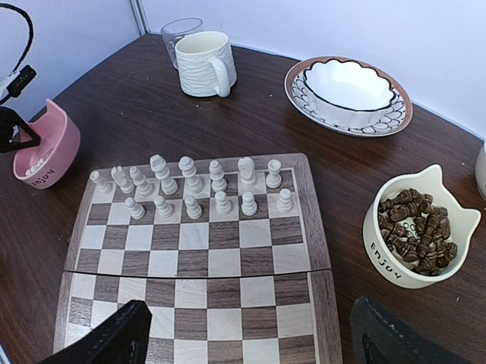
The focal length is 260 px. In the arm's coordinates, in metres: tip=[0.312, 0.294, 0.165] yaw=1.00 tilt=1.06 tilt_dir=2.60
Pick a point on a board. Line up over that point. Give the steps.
Board: at (194, 303)
Spot straight below the gripper: (261, 333)
Offset right in the image ≈ -0.061 m
Offset up in the image ≈ 0.028 m
Image right, in the arm's axes = (cos(yaw), sin(yaw)) = (cos(1.00), sin(1.00)) = (0.540, 0.841)
Image up, in the arm's axes = (-sin(yaw), cos(yaw)) = (-0.841, 0.540)
Move = offset right × image right + offset up × image up = -0.061 × (0.540, 0.841) + 0.028 × (-0.841, 0.540) = (-0.056, -0.036) m
Target = tip + move = (0.312, 0.294) + (-0.056, -0.036) = (0.256, 0.258) m
Length of the move = √((-0.056)² + (-0.036)²) = 0.067 m
Lined up to begin with (within 0.02 m)? 0.067 ≥ 0.02, so no
